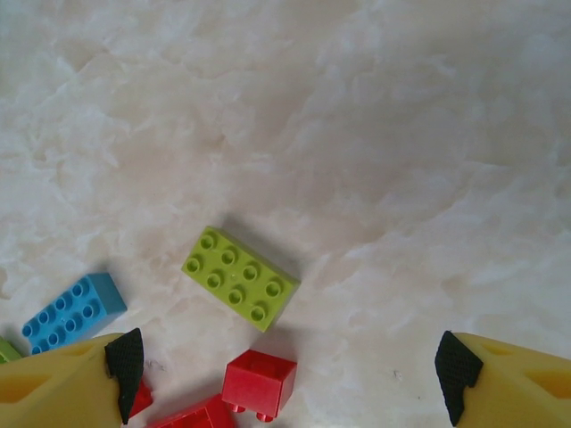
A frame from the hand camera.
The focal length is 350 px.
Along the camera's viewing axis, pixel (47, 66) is 28.5 cm out.
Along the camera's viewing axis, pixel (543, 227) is 18.0 cm out.
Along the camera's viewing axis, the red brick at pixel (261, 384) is 17.9 cm out.
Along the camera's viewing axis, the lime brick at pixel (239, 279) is 20.0 cm out.
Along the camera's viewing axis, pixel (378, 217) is 20.3 cm out.
